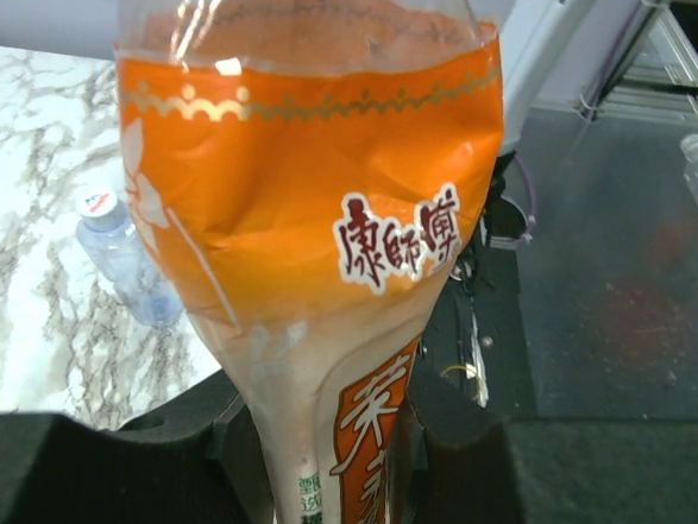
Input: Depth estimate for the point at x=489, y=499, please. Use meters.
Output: Somewhere near 0.043 meters.
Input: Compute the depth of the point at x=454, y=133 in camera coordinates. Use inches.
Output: That's 2.7 inches.
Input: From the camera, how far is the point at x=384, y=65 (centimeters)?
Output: Around 6.1 centimeters.
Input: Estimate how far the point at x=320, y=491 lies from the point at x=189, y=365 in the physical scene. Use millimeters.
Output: Approximately 443 millimeters.
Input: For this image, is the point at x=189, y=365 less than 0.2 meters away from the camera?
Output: Nope.
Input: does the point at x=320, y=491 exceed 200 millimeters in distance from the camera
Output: Nope.
